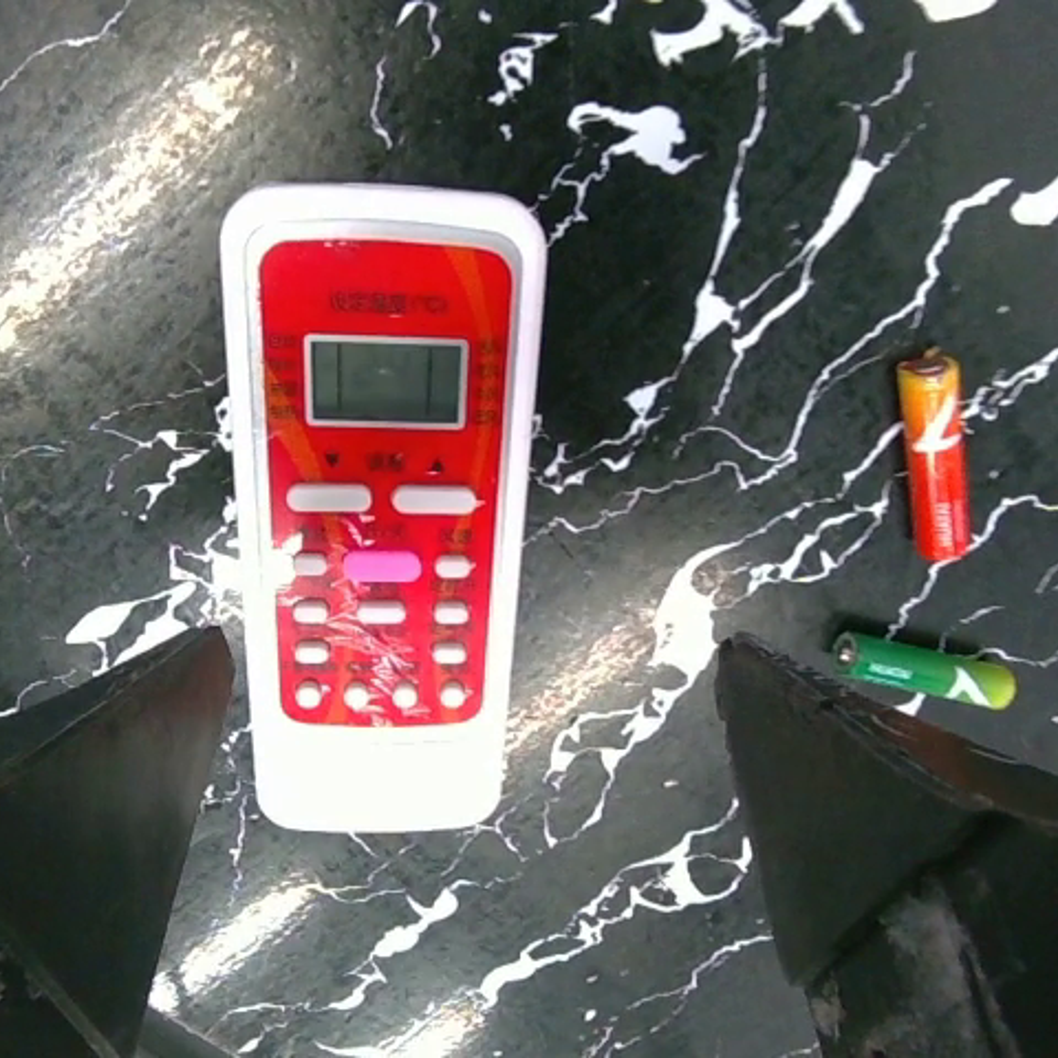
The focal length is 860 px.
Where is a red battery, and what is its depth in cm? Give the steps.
Location: (933, 457)
Edges: (925, 352), (947, 560)
Span in pixels = √((947 − 925)² + (560 − 352)²) = 209 px
Physical span ≈ 4.5 cm
Distance = focal length × physical span / span in pixels = 860 × 4.5 / 209 = 18.5 cm
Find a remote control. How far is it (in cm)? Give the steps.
Location: (382, 532)
Edges: (239, 508), (525, 508)
Span in pixels = 525 − 239 = 286 px
Physical span ≈ 5.3 cm
Distance = focal length × physical span / span in pixels = 860 × 5.3 / 286 = 15.9 cm
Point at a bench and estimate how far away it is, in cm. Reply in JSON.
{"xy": [16, 245], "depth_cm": 14.9}
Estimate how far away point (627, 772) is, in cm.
21.0
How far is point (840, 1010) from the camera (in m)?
0.098
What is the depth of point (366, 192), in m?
0.137
